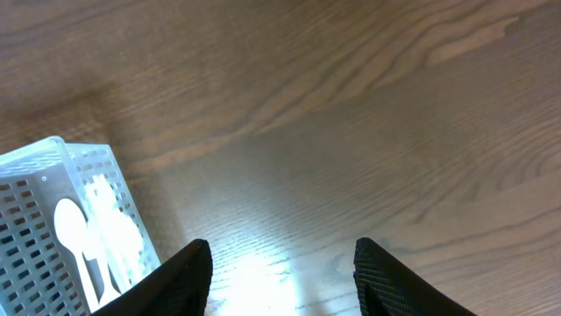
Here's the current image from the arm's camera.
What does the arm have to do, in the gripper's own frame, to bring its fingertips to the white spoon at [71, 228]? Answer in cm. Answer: Left 25.6 cm, then down 15.4 cm, then forward 20.5 cm.
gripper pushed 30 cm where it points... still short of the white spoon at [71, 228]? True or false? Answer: False.
